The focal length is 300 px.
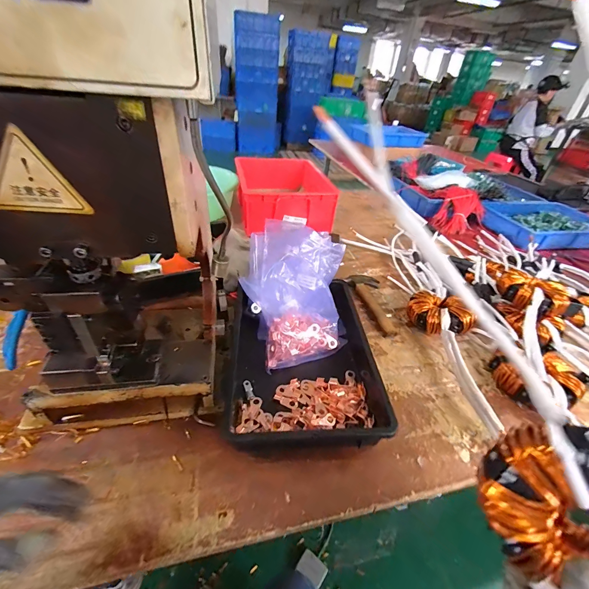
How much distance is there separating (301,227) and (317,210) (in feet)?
1.158

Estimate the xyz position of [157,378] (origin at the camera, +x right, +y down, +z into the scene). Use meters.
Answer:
(-0.194, 0.119, 0.425)

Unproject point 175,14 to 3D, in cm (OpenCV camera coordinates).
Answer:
(-7.4, -17.5, 18.8)

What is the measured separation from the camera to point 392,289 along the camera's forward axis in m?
0.785

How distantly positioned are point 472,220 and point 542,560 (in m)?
1.124

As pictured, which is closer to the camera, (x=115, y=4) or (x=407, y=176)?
(x=115, y=4)

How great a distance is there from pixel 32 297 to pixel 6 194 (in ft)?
0.461

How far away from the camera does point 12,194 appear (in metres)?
0.259

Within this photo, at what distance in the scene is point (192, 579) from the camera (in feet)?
2.730

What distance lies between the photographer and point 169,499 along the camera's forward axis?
38.8cm

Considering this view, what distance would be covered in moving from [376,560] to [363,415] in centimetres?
70.7

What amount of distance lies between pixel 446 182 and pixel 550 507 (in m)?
1.387

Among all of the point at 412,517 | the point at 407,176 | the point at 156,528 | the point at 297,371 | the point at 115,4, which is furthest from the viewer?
the point at 407,176

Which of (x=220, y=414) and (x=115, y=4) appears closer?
(x=115, y=4)

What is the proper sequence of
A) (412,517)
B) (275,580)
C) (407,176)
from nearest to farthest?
1. (275,580)
2. (412,517)
3. (407,176)

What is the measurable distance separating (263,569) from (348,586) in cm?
24.9

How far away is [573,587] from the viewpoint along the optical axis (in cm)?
20.3

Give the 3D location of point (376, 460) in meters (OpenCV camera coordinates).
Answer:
(0.122, 0.247, 0.447)

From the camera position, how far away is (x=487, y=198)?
1.178m

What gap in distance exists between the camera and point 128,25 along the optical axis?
0.187 meters

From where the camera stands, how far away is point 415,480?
42.8cm

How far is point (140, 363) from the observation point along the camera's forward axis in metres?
0.435
